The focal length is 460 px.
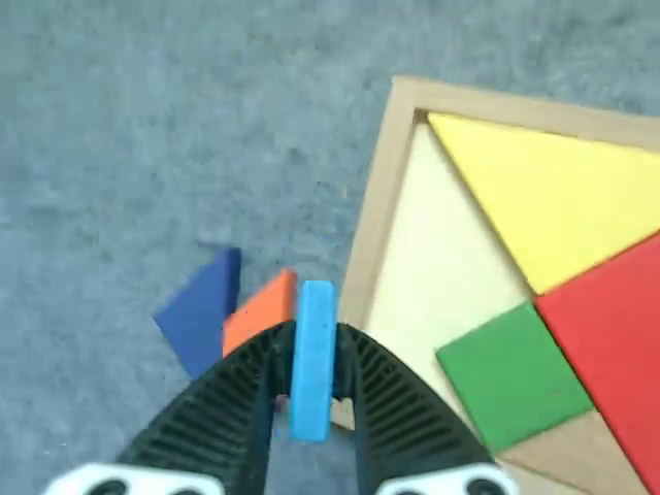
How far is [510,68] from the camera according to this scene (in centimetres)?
16.2

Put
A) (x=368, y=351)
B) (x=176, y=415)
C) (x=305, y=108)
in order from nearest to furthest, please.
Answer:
(x=176, y=415)
(x=368, y=351)
(x=305, y=108)

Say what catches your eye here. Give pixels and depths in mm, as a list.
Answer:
- green square (514, 375): 149 mm
- square wooden tray (377, 195): 167 mm
- yellow triangle (557, 195): 147 mm

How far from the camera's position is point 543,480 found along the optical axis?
0.478ft

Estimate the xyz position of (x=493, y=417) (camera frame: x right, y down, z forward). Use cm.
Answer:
(4.9, 5.4, 15.0)

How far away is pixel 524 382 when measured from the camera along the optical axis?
14.8 cm

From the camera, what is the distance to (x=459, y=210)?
0.163m

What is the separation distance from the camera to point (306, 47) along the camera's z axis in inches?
7.32

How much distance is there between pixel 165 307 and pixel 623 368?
6.52 inches

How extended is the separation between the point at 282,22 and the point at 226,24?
2.6 centimetres

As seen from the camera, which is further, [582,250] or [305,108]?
[305,108]

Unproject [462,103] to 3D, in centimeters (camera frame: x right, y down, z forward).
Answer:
(4.1, -4.9, 15.8)

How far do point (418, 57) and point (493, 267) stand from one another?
3.22 inches

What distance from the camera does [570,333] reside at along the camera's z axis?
144 millimetres

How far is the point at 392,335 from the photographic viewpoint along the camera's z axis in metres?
0.169

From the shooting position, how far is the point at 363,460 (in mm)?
83

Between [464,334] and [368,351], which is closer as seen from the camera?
[368,351]

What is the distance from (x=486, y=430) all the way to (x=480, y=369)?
0.019m
